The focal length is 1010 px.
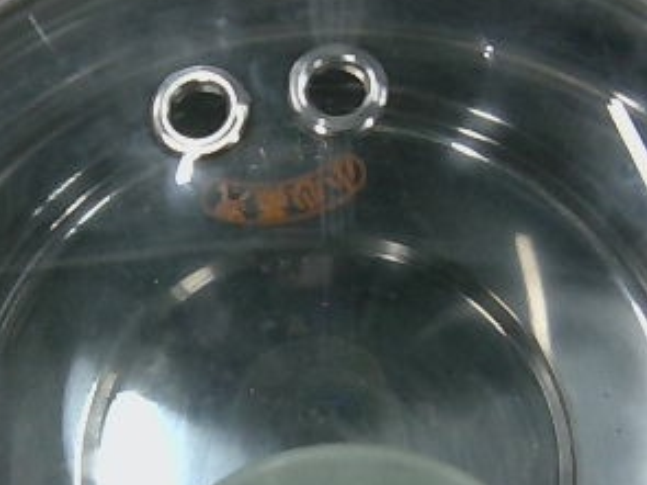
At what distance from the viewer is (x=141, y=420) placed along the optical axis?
271 millimetres

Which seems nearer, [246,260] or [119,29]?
[119,29]

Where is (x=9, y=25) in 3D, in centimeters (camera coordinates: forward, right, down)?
(18.2, -5.6, -3.9)

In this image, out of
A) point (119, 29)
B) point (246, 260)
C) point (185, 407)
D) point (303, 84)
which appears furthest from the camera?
point (185, 407)

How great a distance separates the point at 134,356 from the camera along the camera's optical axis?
0.246m

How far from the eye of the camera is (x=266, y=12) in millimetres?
197

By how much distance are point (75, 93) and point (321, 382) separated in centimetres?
10.2

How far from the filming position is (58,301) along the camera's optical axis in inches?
8.95

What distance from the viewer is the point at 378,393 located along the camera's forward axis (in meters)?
0.260

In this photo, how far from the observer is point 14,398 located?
0.759ft

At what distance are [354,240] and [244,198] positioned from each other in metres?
0.033

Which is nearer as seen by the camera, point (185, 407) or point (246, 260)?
point (246, 260)

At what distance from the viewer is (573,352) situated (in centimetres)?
25.0

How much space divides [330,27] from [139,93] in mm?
40

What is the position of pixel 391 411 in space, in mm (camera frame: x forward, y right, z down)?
(261, 18, 44)

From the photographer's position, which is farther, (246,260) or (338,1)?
(246,260)

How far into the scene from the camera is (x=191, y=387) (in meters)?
0.267

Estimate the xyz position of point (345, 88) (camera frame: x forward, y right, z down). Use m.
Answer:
(0.213, 0.004, -0.031)

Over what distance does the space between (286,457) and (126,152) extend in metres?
0.096

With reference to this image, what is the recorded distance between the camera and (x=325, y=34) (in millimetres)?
201

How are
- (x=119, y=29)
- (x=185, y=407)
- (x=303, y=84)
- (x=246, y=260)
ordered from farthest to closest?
(x=185, y=407), (x=246, y=260), (x=303, y=84), (x=119, y=29)

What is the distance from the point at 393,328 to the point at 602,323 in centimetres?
5.0

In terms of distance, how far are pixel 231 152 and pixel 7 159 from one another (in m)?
0.047
